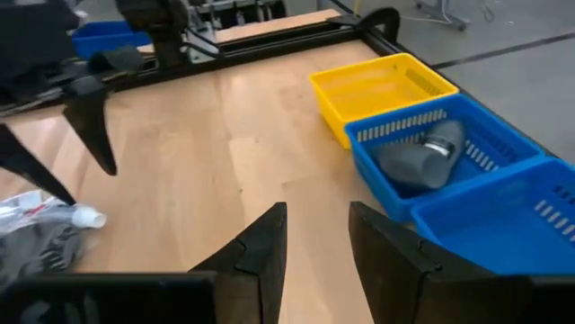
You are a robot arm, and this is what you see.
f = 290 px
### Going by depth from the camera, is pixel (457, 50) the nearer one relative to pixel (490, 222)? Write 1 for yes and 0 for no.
0

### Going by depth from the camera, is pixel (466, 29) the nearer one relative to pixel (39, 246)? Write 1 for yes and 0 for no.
0

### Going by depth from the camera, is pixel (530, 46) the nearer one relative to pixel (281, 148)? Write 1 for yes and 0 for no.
0

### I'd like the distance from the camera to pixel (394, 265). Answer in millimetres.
about 69 millimetres

